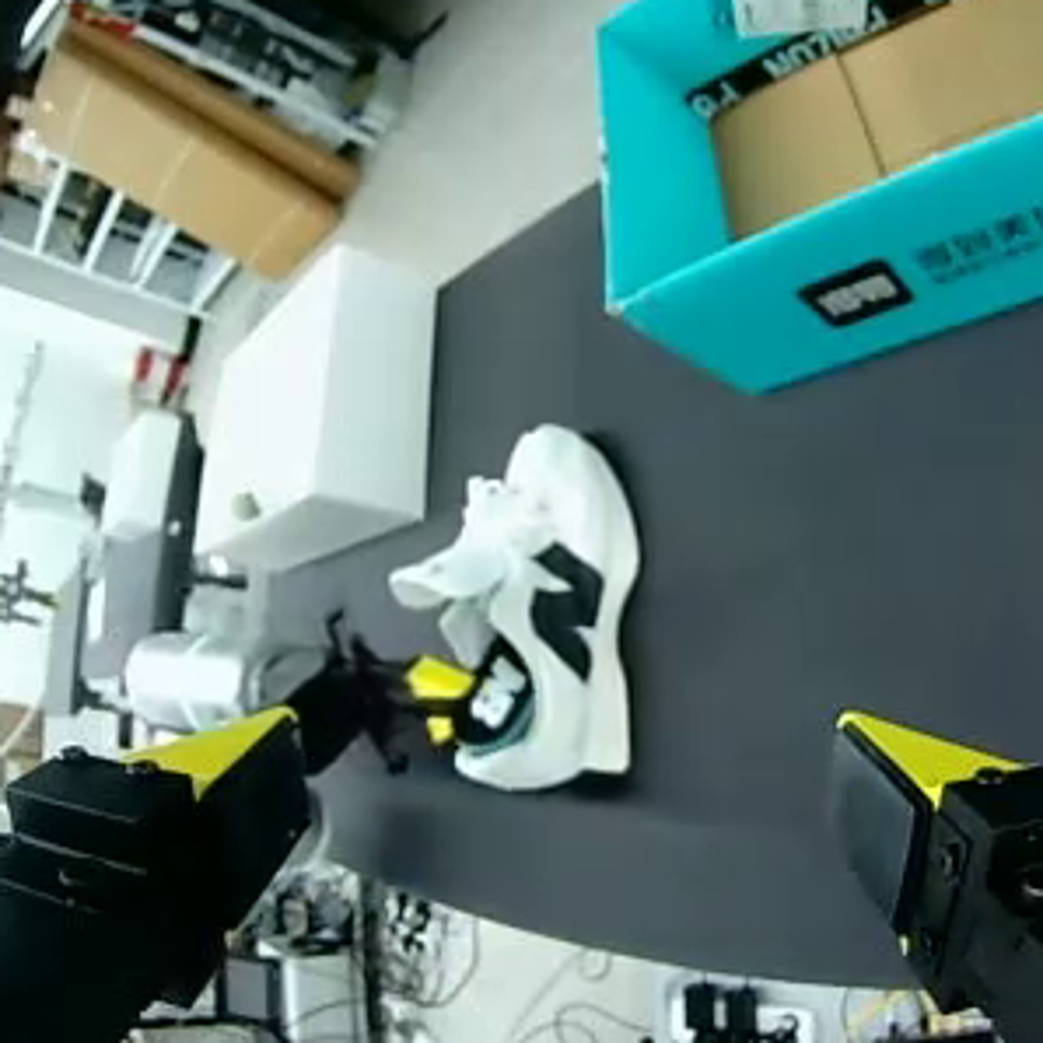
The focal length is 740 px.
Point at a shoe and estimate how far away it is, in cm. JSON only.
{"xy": [533, 582], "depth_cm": 52.1}
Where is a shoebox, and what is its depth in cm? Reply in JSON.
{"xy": [873, 232], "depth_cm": 34.2}
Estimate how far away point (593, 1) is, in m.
2.320
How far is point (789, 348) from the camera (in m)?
0.461
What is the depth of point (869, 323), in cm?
42.5
